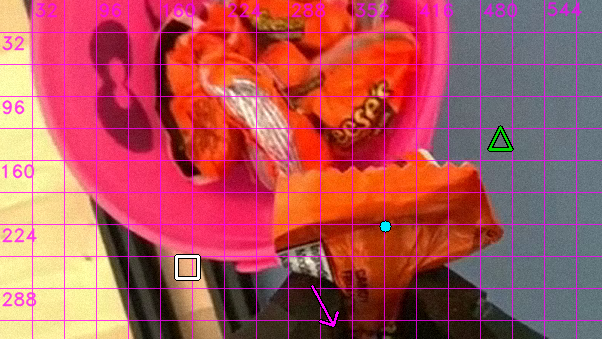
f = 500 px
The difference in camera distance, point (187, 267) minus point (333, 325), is 21.3 cm.
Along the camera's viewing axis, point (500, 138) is 25.7 cm out.
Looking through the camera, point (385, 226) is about 8.7 cm away.
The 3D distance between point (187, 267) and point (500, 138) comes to 18.4 cm.
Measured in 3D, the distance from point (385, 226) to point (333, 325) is 2.4 cm.
